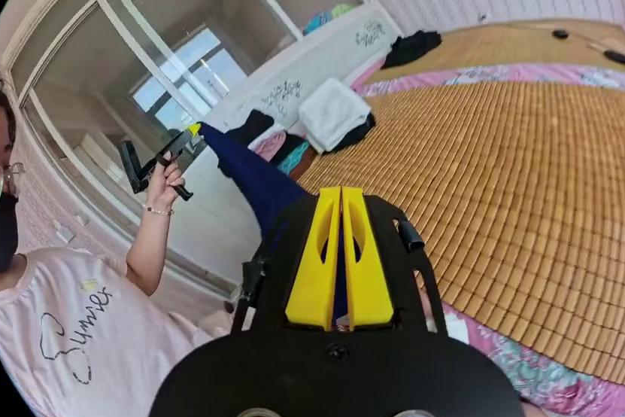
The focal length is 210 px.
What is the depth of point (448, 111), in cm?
63.4
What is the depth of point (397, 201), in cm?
50.9
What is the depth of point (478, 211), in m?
0.36
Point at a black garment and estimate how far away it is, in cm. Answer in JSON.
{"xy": [404, 51], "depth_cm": 128.7}
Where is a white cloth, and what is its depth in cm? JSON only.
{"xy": [334, 109], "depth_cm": 84.0}
